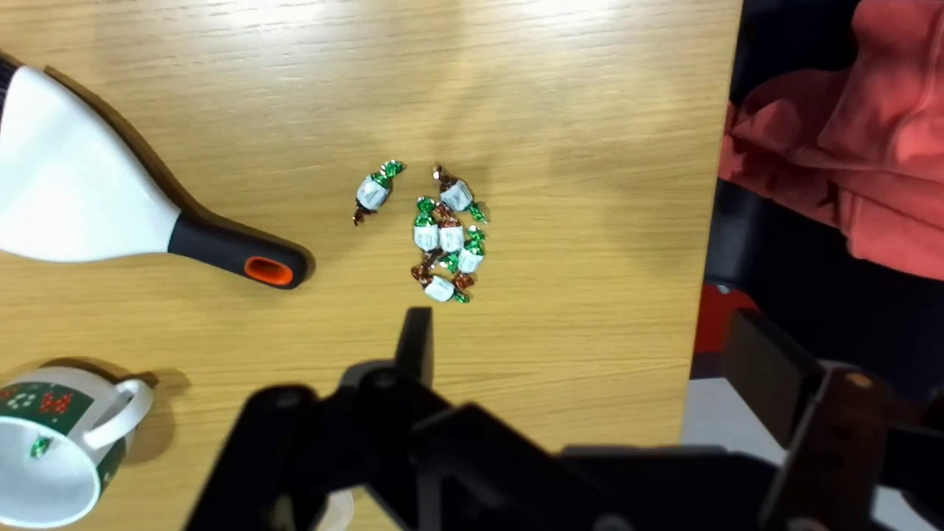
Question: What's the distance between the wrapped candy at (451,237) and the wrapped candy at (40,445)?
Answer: 406 millimetres

